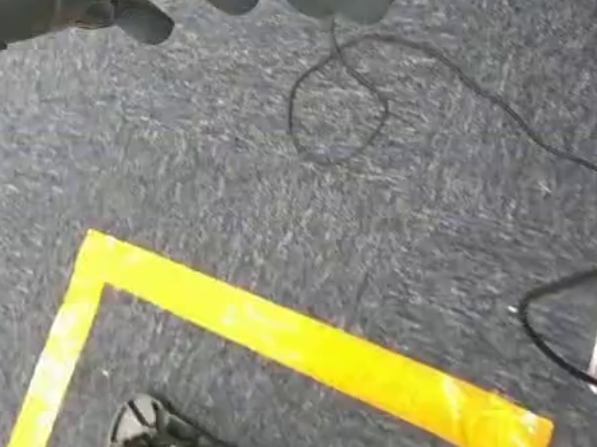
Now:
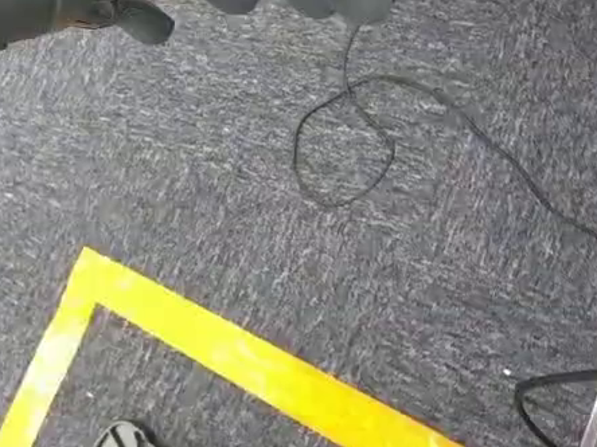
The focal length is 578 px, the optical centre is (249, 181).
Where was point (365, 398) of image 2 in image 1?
[375, 348]
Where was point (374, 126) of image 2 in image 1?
[366, 85]
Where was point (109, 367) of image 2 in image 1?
[122, 343]
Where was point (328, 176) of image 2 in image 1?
[324, 137]
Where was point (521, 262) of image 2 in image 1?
[518, 202]
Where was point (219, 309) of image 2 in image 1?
[227, 276]
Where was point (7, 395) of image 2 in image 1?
[24, 381]
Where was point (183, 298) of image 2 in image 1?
[190, 269]
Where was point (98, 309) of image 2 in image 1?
[107, 288]
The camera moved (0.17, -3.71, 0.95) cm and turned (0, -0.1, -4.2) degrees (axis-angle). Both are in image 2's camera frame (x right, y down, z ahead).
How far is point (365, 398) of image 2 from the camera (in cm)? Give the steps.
Match in image 1: (375, 348)
Lens distortion: small
With the camera's turn undone = (375, 348) rotated by (0, 0.1, 4.2) degrees = (363, 357)
Disparity in y = 357 - 398 = -41 px
Pixels from centre = 357 - 181 = 176 px
Depth = (focal length * move down - pixels from centre * move ahead) / disparity = (578 * (-3.71) - 176 * 0.95) / (-41) = (-2144.38 - 167.2) / (-41) = -2311.58 / (-41) = 56.4 cm
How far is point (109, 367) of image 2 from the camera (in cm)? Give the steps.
Match in image 1: (122, 343)
Lens distortion: small
With the camera's turn undone = (122, 343) rotated by (0, 0.1, 4.2) degrees = (112, 333)
Disparity in y = 333 - 367 = -34 px
Pixels from centre = 333 - 181 = 152 px
Depth = (focal length * move down - pixels from centre * move ahead) / disparity = (578 * (-3.71) - 152 * 0.95) / (-34) = (-2144.38 - 144.4) / (-34) = -2288.78 / (-34) = 67.3 cm
